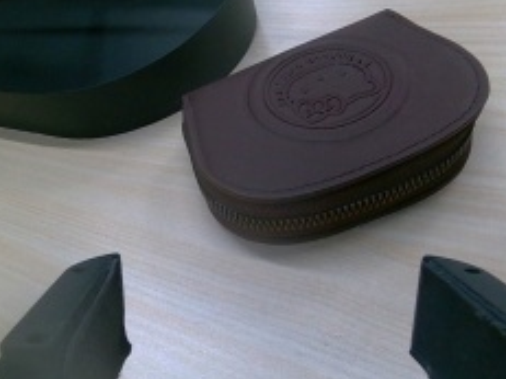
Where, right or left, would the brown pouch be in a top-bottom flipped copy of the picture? Right.
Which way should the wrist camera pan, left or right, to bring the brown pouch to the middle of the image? Right.
